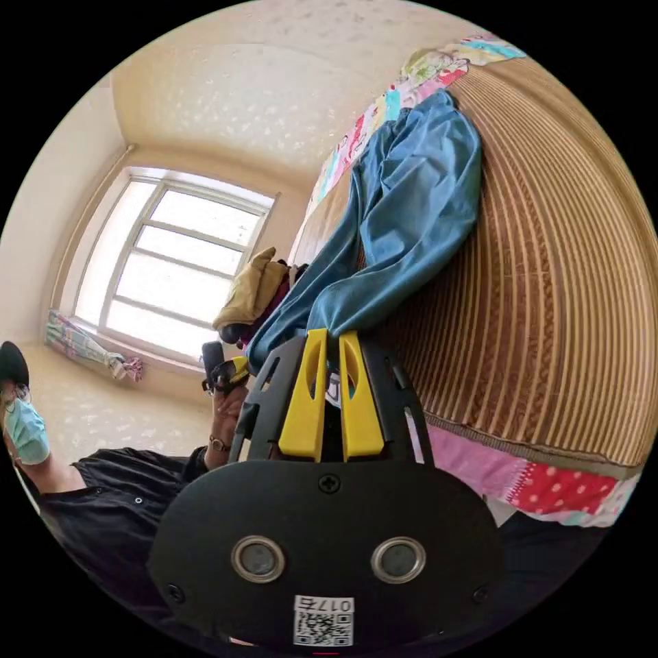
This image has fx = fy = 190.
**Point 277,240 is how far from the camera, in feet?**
Approximately 4.8 feet.

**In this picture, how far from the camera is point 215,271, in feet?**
The camera is 4.7 feet from point 215,271.

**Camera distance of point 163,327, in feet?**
That's 4.3 feet.

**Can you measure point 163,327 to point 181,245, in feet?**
It's about 2.5 feet.

